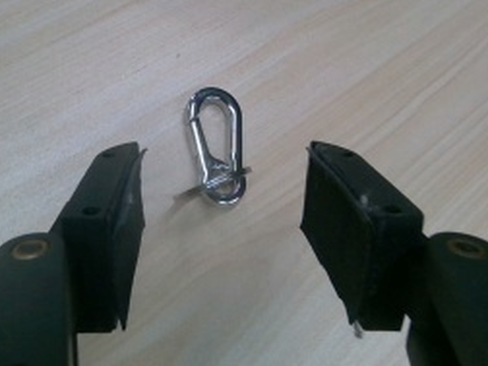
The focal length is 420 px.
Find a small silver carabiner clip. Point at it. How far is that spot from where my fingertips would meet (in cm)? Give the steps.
Where the fingertips would meet: at (220, 177), depth ≈ 11.4 cm
Small silver carabiner clip: at (221, 186), depth ≈ 16.6 cm
Forward = object depth − fingertip depth = 16.6 − 11.4 = 5.2 cm
Right of the fingertips ≈ 0.5 cm
Down from the fingertips ≈ 0.7 cm
Distance = √(forward² + right² + down²) = √(5.2² + 0.5² + 0.7²) = 5.3 cm
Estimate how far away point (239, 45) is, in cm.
18.8
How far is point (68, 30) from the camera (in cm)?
17.1
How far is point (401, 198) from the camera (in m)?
0.08
